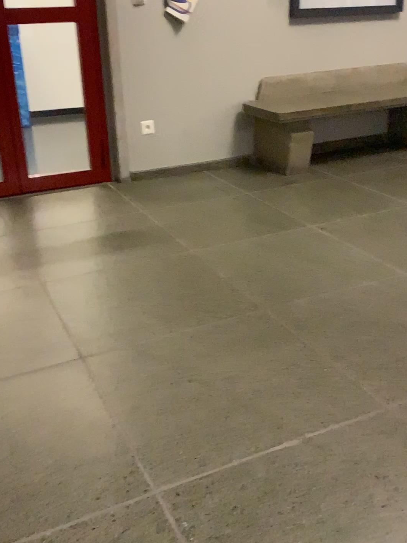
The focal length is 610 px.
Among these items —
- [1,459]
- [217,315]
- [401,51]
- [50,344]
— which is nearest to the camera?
[1,459]

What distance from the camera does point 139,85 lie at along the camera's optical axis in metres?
3.88

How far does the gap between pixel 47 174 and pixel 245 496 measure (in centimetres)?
290

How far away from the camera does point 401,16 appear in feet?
14.9

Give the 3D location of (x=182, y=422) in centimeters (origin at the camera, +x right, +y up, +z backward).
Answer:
(-6, -43, -177)

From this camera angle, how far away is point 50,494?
1529 millimetres

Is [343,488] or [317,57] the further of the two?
[317,57]

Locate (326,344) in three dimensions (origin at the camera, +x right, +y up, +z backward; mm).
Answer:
(426, -252, -2138)

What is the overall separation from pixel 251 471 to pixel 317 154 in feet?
10.9

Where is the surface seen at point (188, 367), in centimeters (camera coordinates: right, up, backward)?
(-5, -31, -203)

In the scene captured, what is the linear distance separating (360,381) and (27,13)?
2.89 meters

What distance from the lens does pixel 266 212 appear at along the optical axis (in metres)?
3.46

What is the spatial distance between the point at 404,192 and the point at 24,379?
2656 millimetres

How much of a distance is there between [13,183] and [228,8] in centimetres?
182

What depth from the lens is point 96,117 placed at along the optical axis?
12.5 feet

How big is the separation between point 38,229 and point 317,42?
97.1 inches

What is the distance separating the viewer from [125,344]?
7.12ft

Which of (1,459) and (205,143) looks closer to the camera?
(1,459)

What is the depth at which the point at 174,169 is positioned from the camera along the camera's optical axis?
4204 mm

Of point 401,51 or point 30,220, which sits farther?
point 401,51

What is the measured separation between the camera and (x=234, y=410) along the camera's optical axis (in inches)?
71.4

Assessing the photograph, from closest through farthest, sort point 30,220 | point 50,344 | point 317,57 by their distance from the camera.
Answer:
1. point 50,344
2. point 30,220
3. point 317,57

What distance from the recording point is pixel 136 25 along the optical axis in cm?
373
